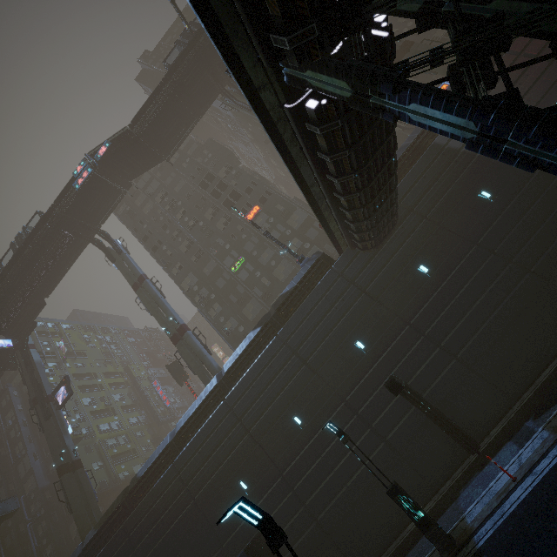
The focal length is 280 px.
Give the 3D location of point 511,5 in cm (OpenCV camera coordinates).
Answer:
(464, -543, 555)

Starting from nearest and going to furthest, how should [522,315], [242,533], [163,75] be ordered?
[522,315], [242,533], [163,75]

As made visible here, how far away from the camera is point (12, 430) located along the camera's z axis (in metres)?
42.9

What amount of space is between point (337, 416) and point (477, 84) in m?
16.3

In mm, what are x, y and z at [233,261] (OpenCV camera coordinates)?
(-5572, -2110, 34625)

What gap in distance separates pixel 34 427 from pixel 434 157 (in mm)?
62430

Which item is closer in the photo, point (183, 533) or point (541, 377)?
point (541, 377)

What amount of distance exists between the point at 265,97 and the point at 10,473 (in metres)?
62.7

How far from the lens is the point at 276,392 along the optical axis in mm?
18344

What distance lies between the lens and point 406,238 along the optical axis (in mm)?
17688

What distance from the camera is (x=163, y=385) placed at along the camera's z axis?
2825 inches

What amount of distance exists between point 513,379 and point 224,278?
97.2 feet

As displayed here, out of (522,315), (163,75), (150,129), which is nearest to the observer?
(522,315)

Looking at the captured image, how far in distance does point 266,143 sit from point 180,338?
118ft

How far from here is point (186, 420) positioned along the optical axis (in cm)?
2098

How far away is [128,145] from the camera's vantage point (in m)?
31.1

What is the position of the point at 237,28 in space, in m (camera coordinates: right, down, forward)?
(-0.97, -5.85, 6.51)

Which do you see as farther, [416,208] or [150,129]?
[150,129]

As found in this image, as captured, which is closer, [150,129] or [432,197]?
[432,197]

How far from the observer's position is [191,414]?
820 inches

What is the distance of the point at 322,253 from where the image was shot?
20.1 metres

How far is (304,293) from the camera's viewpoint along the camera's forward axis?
20109mm

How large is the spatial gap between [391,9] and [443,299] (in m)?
13.9
